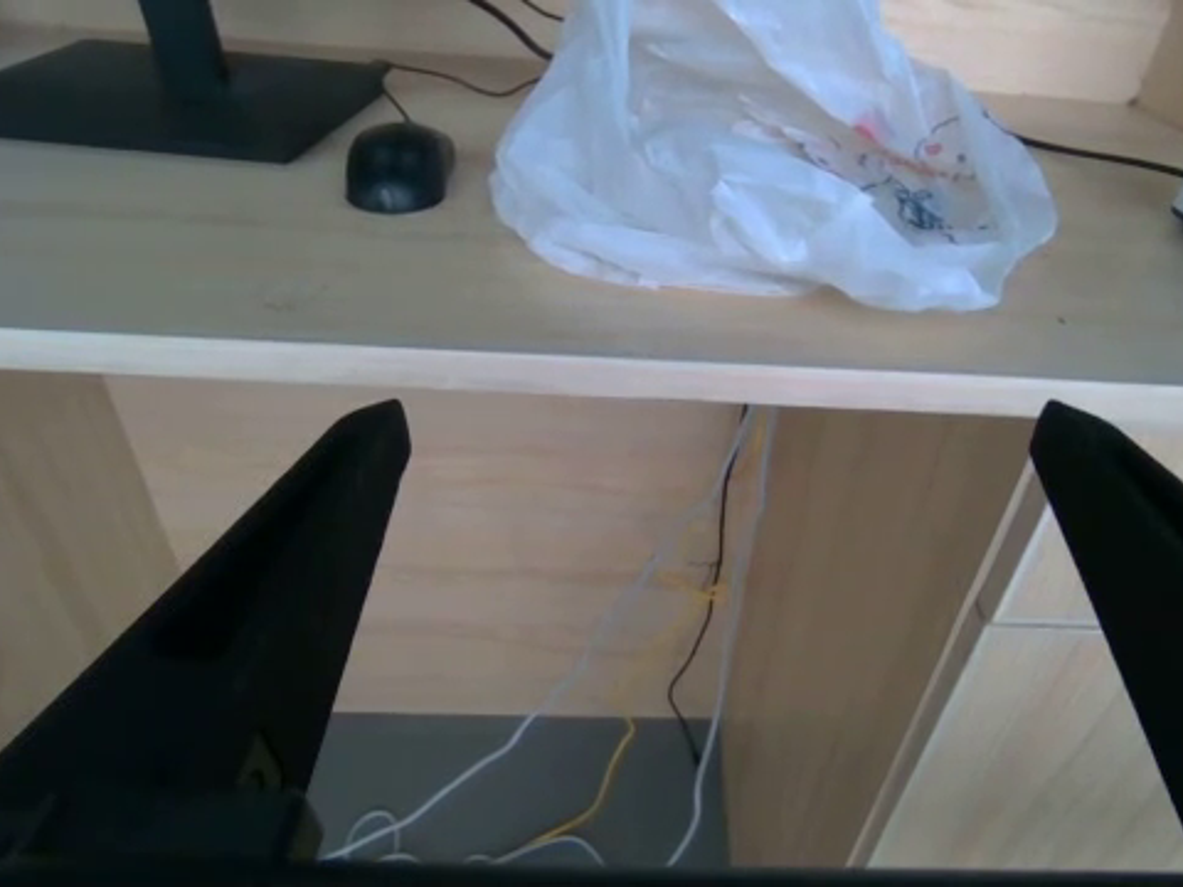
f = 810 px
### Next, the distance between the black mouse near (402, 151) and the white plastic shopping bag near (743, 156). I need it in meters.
About 0.209 m, straight-line.

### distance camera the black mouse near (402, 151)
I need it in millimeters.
419 mm.

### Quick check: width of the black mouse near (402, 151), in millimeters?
Best guess: 53 mm.

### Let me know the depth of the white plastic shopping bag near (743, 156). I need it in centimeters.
About 29.9 cm from the camera.

